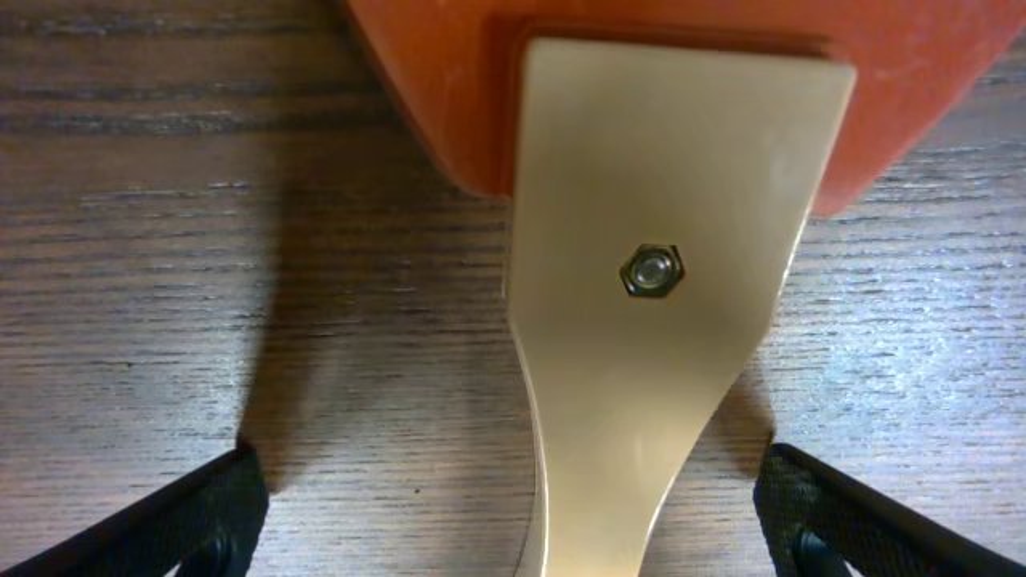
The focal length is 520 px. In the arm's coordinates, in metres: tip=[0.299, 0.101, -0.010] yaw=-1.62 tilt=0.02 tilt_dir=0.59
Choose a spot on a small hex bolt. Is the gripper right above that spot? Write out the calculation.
Small hex bolt: at (653, 270)
Where the gripper would land: (509, 464)
Error right in the picture ≈ 0.017 m
Error up in the picture ≈ 0.048 m
Picture right, in the arm's axes = (cos(yaw), sin(yaw)) = (cos(-1.62), sin(-1.62)) = (-0.049, -0.999)
Picture up, in the arm's axes = (-sin(yaw), cos(yaw)) = (0.999, -0.049)
Move = error right × picture right + error up × picture up = 0.017 × (-0.049, -0.999) + 0.048 × (0.999, -0.049) = (0.047, -0.019) m
Target = tip + move = (0.299, 0.101) + (0.047, -0.019) = (0.346, 0.082) m
Distance to move = √(0.047² + (-0.019)²) = 0.051 m
Lined up (within 0.02 m)? 0.051 ≥ 0.02, so no
